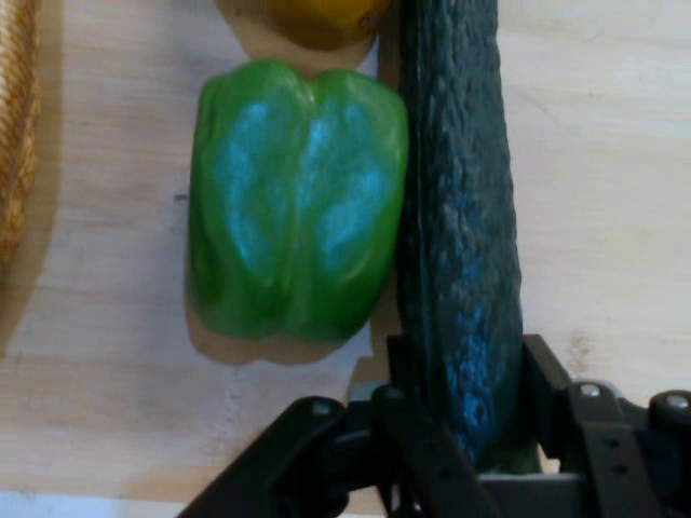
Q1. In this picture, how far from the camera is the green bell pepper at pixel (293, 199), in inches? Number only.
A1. 7.0

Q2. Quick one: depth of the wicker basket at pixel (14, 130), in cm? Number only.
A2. 17.5

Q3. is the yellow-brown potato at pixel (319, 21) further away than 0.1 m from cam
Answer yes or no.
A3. yes

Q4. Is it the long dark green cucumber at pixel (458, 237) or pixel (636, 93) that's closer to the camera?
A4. long dark green cucumber at pixel (458, 237)

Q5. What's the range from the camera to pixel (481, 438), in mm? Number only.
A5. 152

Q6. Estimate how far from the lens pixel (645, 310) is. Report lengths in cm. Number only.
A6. 24.3

